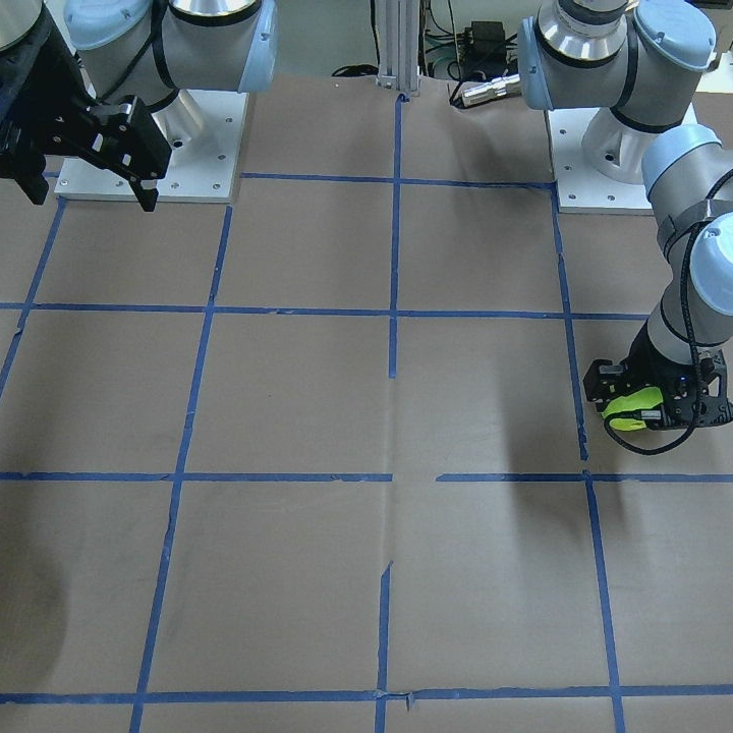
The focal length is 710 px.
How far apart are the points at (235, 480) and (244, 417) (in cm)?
8.4
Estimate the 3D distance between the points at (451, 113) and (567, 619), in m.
0.804
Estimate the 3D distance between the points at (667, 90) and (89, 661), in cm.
98.5
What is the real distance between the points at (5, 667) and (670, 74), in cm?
104.8
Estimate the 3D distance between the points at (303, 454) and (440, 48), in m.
1.845
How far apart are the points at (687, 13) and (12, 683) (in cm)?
112.1
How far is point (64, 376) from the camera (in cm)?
90.1
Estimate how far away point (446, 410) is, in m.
0.903
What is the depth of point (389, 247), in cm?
102.6
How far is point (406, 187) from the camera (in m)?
1.086
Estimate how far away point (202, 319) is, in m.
0.952
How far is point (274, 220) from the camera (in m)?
1.040
